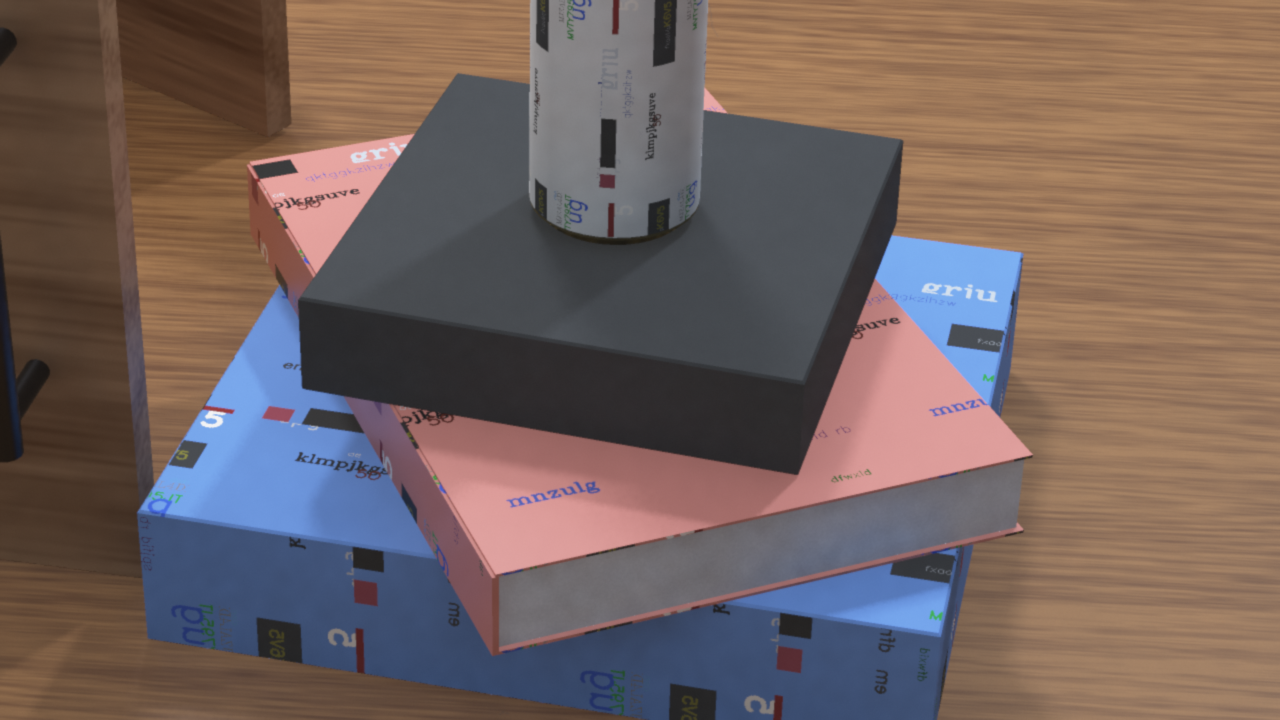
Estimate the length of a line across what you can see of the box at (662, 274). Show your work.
Real size ≈ 16.0 cm
Edge pixels: (353, 221), (862, 309)
Size in pixels = √((862 − 353)² + (309 − 221)²) = 517 px
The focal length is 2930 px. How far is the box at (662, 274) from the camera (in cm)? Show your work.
Depth = focal length × real size ÷ size in pixels = 2930 × 16.0 ÷ 517 = 90.7 cm
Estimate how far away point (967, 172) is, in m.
1.169
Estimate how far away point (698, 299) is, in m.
0.872
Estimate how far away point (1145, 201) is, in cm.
115.3
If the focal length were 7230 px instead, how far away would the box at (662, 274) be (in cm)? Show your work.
Depth = focal length × real size ÷ size in pixels = 7230 × 16.0 ÷ 517 = 223.8 cm
